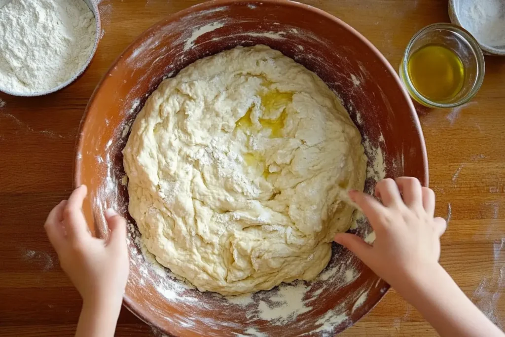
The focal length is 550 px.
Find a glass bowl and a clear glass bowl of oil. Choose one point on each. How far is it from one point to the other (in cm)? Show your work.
Glass bowl: at (455, 45), depth ≈ 62.4 cm
Clear glass bowl of oil: at (443, 66), depth ≈ 63.6 cm
Gap across the image ≈ 2.4 cm
Depth gap = 63.6 − 62.4 = 1.2 cm
Straight-line distance = √(gap across the image² + depth gap²) = √(2.4² + 1.2²) = 2.7 cm
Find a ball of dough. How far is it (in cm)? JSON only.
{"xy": [242, 170], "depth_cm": 60.9}
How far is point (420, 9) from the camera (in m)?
0.633
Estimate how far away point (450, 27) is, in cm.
60.9
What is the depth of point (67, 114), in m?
0.620
